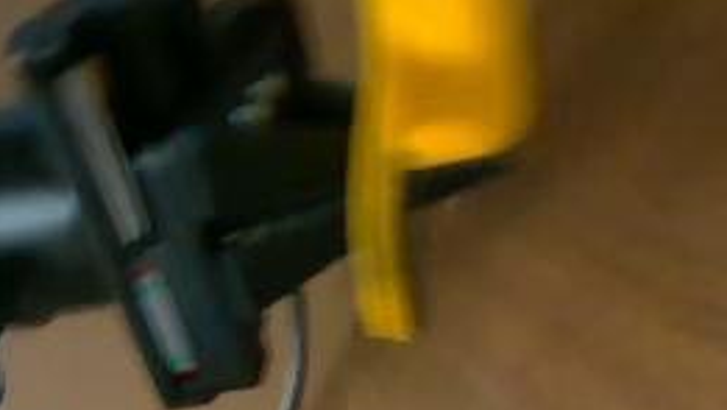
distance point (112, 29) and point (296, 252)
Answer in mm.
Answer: 65 mm
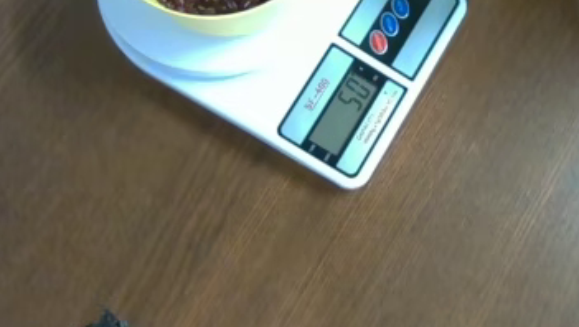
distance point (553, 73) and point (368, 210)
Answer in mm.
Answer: 157 mm
